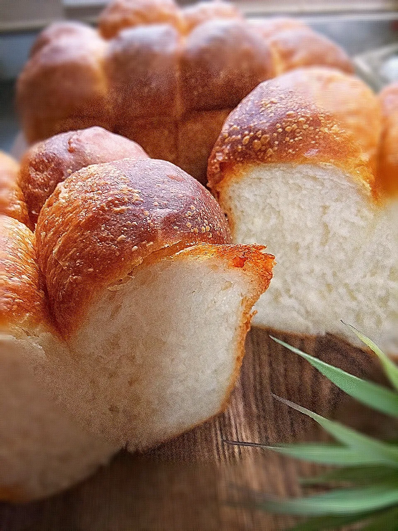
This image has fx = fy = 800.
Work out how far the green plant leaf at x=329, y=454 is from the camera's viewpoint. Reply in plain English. From the lens, the green plant leaf at x=329, y=454 is about 26.0 centimeters away.
